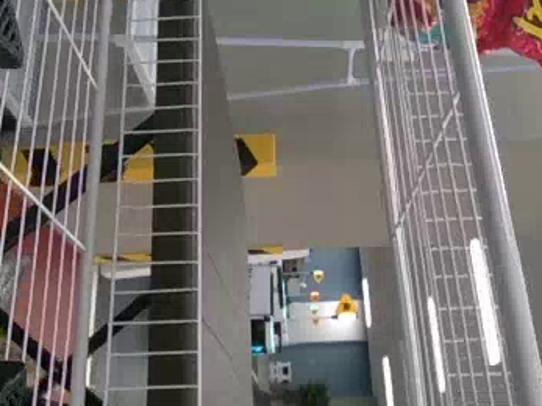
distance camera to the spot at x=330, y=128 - 1.73 m
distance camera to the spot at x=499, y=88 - 1.75 m
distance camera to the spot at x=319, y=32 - 1.87 m
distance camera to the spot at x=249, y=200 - 1.94 m
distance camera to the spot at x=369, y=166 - 1.77 m
